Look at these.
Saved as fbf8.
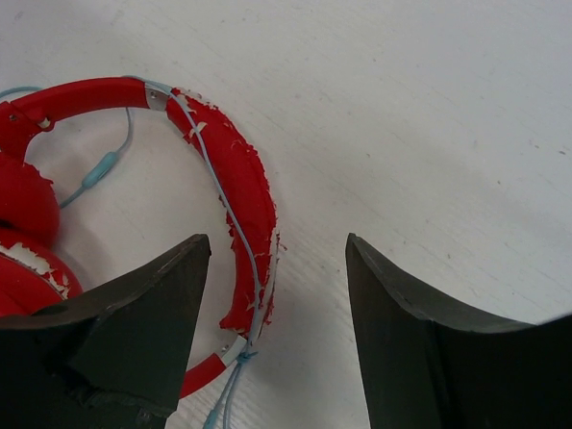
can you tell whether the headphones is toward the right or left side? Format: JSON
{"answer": "left"}
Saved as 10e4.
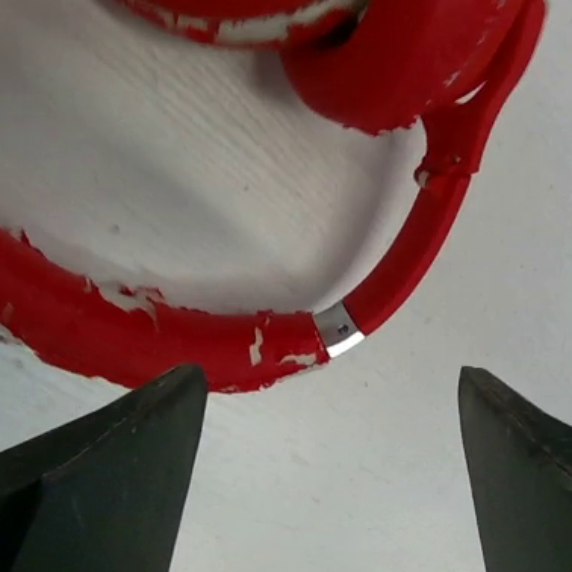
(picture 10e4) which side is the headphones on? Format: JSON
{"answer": "right"}
